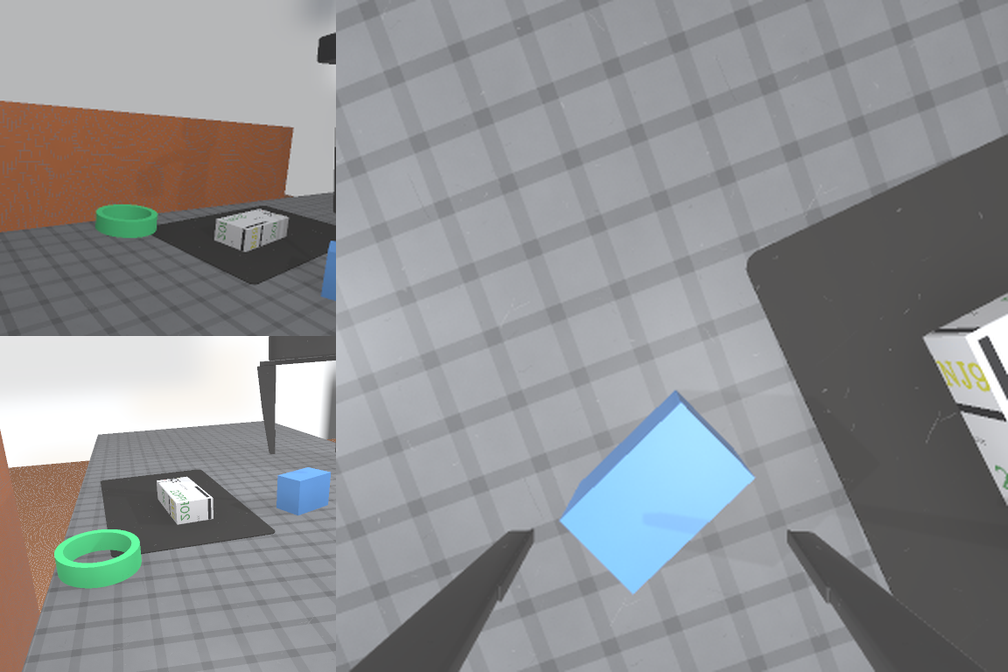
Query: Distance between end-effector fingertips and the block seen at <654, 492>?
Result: The distance separating the block seen at <654, 492> from the fingertips is 1.2 in.
